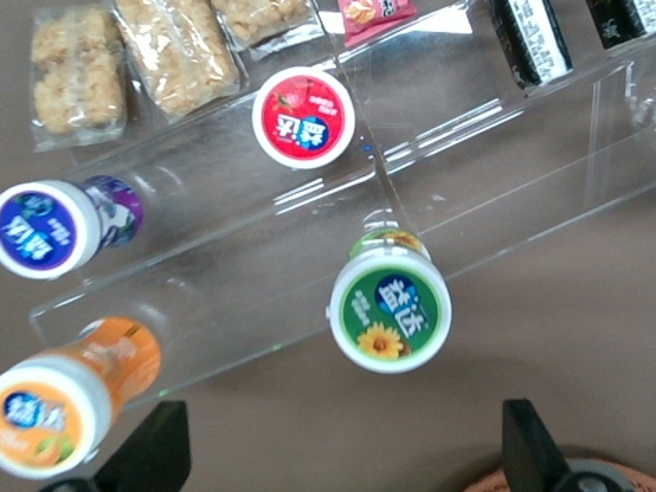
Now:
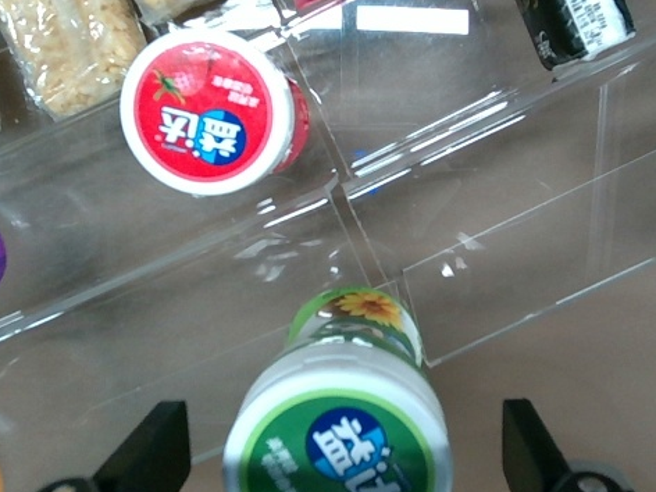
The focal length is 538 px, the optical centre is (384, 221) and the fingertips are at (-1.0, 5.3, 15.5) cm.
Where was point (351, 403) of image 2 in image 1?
[399, 272]
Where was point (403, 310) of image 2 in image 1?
[421, 244]
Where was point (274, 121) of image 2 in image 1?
[346, 123]
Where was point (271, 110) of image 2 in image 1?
[344, 117]
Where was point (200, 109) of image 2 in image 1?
[301, 116]
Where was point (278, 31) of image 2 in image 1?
[335, 60]
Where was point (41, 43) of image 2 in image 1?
[157, 63]
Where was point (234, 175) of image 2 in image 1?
[320, 156]
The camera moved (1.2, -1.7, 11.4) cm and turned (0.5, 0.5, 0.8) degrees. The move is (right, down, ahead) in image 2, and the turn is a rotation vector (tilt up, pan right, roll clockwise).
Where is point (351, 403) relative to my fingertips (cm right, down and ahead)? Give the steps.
Same point in image 1: (399, 272)
Lens distortion: small
With the camera's turn undone = (399, 272) rotated by (-0.5, -0.5, -0.8) degrees = (395, 277)
Shift in y = 277 − 403 = -126 px
Pixels from centre = 277 − 221 = 56 px
Depth = (focal length × move down − pixels from centre × move ahead) / shift = (538 × (-1.7) − 56 × 11.4) / (-126) = (-914.6 − 638.4) / (-126) = -1553 / (-126) = 12.3 cm
Right of the camera = (x − centre x) × depth / focal length = (351 − 384) × 12.3 / 538 = -0.8 cm
Down from the camera = (y − centre y) × depth / focal length = (403 − 221) × 12.3 / 538 = 4.2 cm
Offset = (right, down, depth) − fingertips = (-0.8, 4.2, 12.3) − (-1.0, 5.3, 15.5) = (0.2, -1.1, -3.2) cm
Between the fingers? maybe
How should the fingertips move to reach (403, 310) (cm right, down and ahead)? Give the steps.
Same point in image 1: (421, 244)
Lens distortion: small
With the camera's turn undone = (421, 244) rotated by (-0.5, -0.5, -0.8) degrees = (417, 248)
Shift in y = 248 − 310 = -62 px
Pixels from centre = 248 − 221 = 27 px
Depth = (focal length × move down − pixels from centre × move ahead) / shift = (538 × (-1.7) − 27 × 11.4) / (-62) = (-914.6 − 307.8) / (-62) = -1222.4 / (-62) = 19.7 cm
Right of the camera = (x − centre x) × depth / focal length = (403 − 384) × 19.7 / 538 = 0.7 cm
Down from the camera = (y − centre y) × depth / focal length = (310 − 221) × 19.7 / 538 = 3.3 cm
Offset = (right, down, depth) − fingertips = (0.7, 3.3, 19.7) − (-1.0, 5.3, 15.5) = (1.7, -2.0, 4.2) cm
Between the fingers? no
